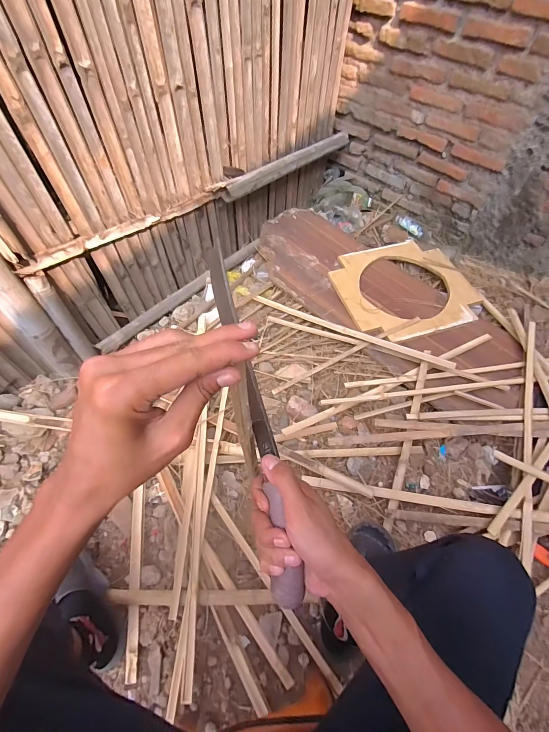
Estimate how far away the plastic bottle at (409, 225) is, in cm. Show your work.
Edge pixels: (396, 216), (422, 236)
Physical size: about 15.2 cm
Size in the image = sqrt((422 - 396)^2 + (236 - 216)^2) = 33 px
Focal length: about 340 px
Distance = focal length * physical size / size in the image = 340 * 15.2 / 33 = 156.6 cm
